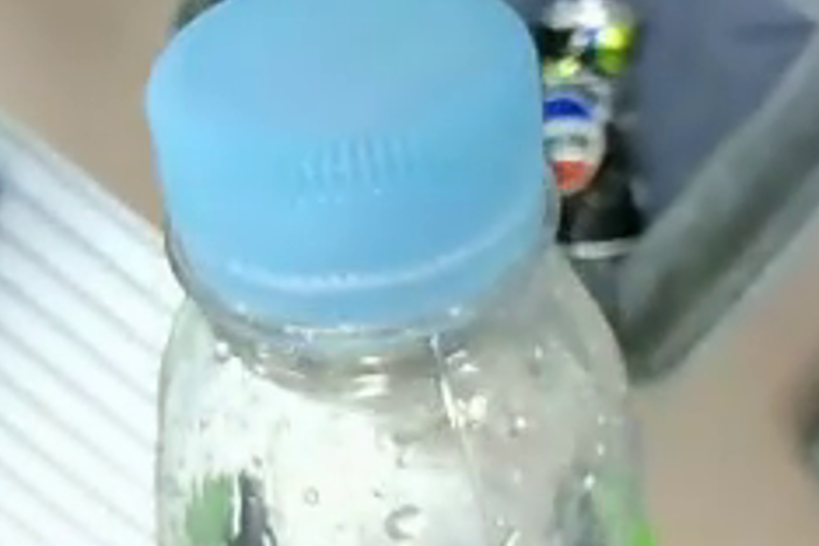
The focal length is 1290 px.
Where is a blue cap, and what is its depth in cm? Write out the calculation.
Location: (344, 120)
Endpoints: (157, 171), (540, 130)
Apparent size = sqrt((540 - 157)^2 + (171 - 130)^2) = 385 px
Physical size ≈ 2.9 cm
Depth = focal length * physical size / apparent size = 1290 * 2.9 / 385 = 9.7 cm
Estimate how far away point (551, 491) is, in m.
0.105
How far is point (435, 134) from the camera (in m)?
0.089
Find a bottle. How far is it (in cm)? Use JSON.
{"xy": [400, 505], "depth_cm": 10.2}
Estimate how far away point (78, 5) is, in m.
0.650
